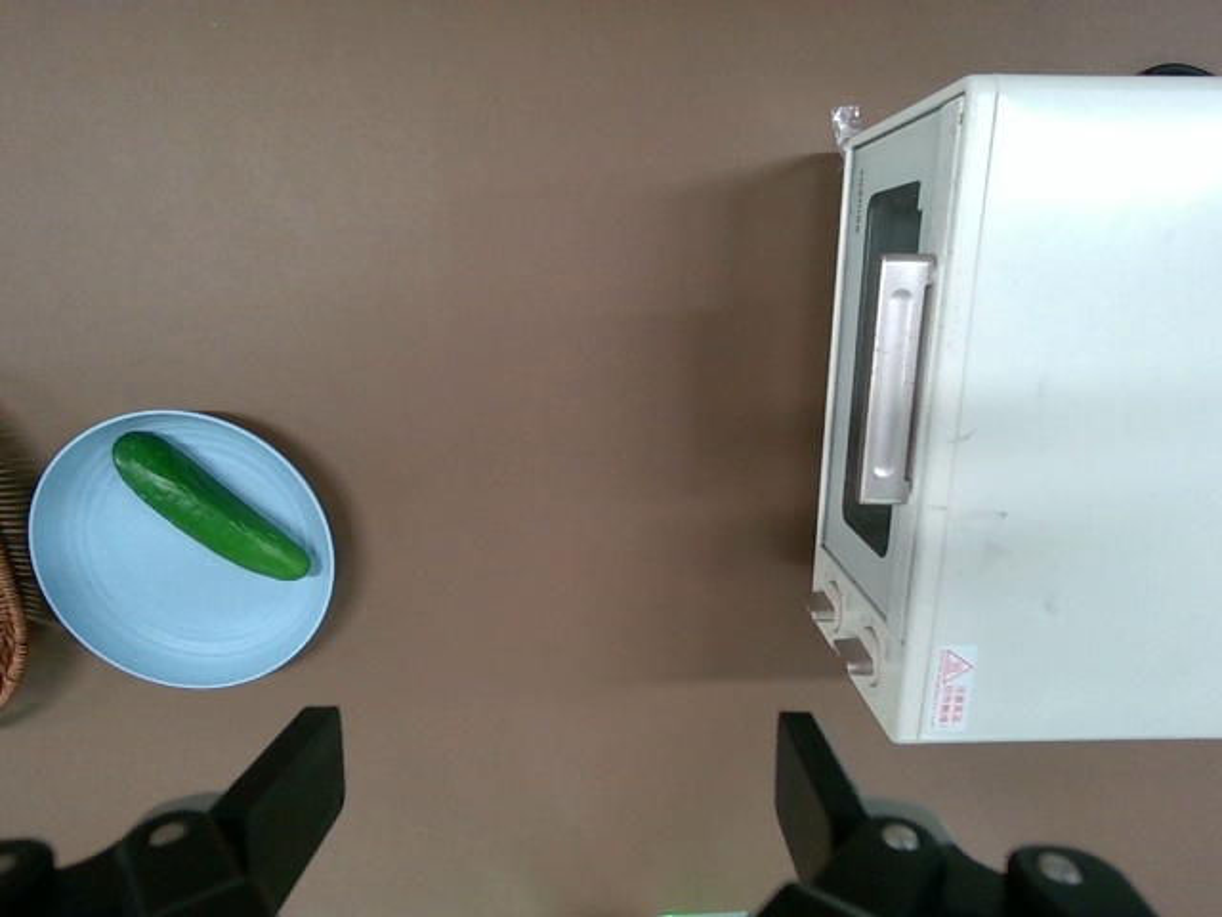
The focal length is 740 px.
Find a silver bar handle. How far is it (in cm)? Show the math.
Location: (905, 277)
Endpoints: (881, 503), (909, 254)
Span in the image = √((909 − 881)² + (503 − 254)²) = 251 px
Actual span ≈ 13.2 cm
Depth = focal length × actual span / span in the image = 740 × 13.2 / 251 = 38.9 cm
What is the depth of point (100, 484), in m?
0.56
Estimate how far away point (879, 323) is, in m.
0.38
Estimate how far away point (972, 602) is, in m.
0.40
